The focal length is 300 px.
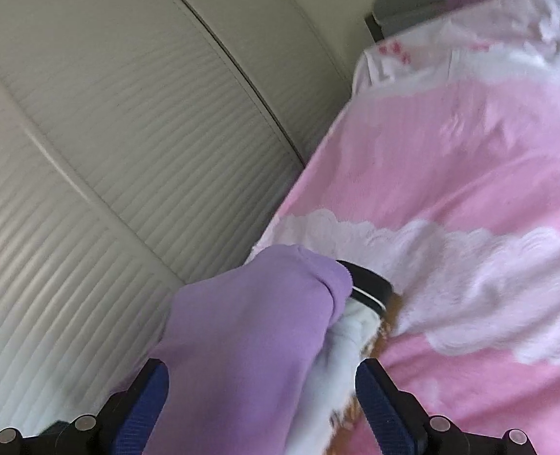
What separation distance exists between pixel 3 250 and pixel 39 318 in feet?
0.742

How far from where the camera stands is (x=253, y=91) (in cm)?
131.5

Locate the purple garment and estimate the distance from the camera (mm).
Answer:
(243, 373), 164 mm

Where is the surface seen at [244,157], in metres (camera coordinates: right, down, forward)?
(-0.146, -0.303, 1.256)

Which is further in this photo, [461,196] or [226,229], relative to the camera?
[226,229]

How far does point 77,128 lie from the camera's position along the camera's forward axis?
0.757 metres

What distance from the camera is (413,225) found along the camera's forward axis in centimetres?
32.0

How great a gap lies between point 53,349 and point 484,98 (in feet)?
3.701

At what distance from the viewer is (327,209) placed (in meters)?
0.435

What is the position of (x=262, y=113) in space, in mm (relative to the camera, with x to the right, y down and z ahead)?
(-74, -539, 1346)

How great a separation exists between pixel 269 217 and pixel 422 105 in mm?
961

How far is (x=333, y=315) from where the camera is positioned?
0.208 m

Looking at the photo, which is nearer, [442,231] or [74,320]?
[442,231]

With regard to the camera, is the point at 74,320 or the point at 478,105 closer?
the point at 478,105

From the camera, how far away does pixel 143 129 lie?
93.3 centimetres

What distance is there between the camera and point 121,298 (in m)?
0.822

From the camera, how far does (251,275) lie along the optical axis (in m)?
0.237

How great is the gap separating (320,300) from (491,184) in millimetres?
243
